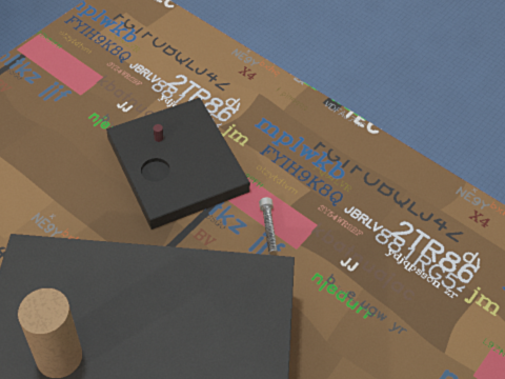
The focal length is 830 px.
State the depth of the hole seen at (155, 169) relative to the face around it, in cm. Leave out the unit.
0.3

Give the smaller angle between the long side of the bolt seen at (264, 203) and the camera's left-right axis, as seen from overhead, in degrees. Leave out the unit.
84

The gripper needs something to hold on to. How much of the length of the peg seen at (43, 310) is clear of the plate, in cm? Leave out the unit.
4.4

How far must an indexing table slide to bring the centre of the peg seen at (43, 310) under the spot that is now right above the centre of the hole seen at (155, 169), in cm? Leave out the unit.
13.0

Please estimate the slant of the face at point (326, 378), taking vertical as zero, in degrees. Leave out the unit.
90

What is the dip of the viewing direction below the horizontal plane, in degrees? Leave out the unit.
55

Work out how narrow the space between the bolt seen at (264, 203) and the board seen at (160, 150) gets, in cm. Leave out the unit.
1.0

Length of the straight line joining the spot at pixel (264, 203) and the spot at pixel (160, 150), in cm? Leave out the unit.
7.0

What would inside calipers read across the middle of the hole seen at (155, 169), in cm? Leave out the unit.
1.7

